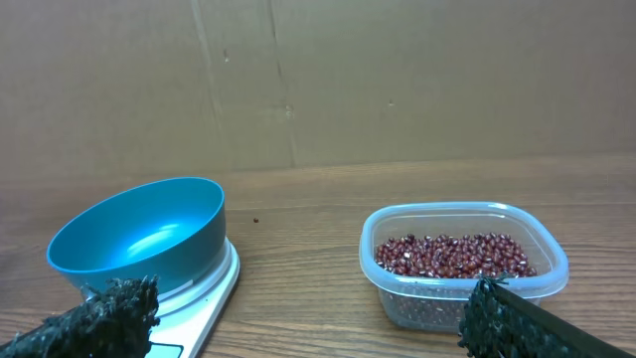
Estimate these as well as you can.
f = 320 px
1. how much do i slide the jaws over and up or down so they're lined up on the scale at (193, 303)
0.120 m to the left, 0.171 m down.
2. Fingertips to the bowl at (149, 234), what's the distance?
Approx. 0.366 m.
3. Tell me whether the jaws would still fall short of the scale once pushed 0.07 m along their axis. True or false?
True.
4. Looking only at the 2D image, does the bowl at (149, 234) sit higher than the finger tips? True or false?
True.
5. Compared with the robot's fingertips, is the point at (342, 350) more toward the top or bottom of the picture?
Bottom.
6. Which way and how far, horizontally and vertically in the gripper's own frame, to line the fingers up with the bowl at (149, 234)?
0.207 m to the left, 0.157 m down.
